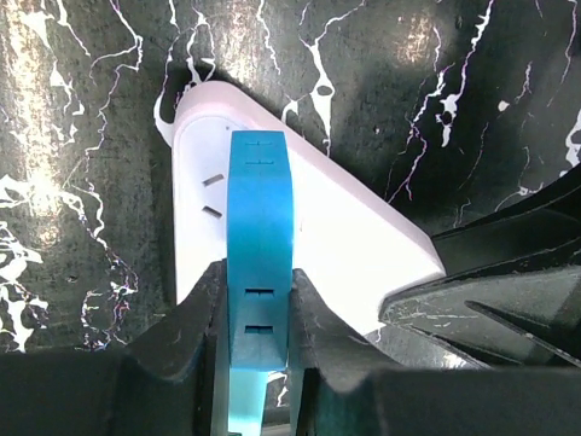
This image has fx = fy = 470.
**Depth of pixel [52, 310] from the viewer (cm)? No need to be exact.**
Roughly 22 centimetres.

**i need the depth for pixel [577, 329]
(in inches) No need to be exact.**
Roughly 7 inches.

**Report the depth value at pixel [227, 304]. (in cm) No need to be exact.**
Roughly 11 centimetres.

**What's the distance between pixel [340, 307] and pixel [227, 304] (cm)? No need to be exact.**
Roughly 10 centimetres.

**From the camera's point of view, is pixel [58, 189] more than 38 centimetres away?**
No.

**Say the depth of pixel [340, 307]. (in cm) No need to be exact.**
Roughly 21 centimetres.

